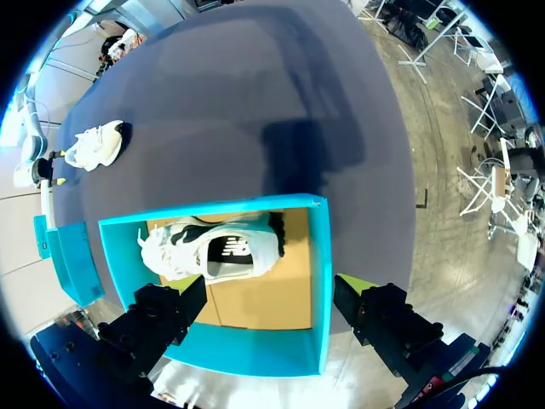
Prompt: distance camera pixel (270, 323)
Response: 0.339 m

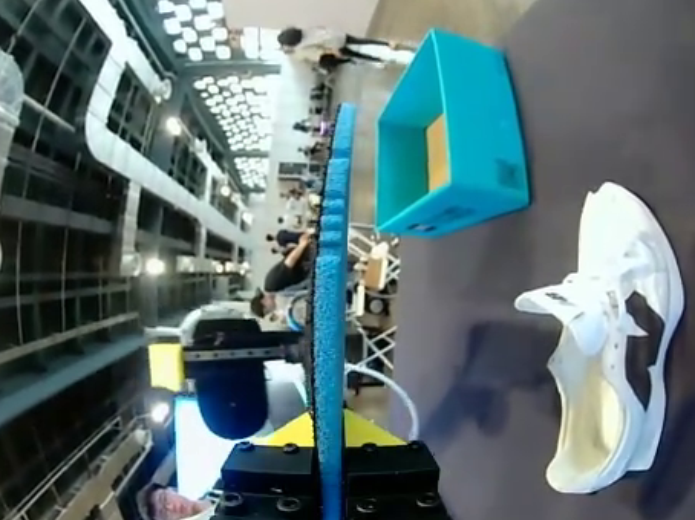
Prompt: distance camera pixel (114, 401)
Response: 4.722 m

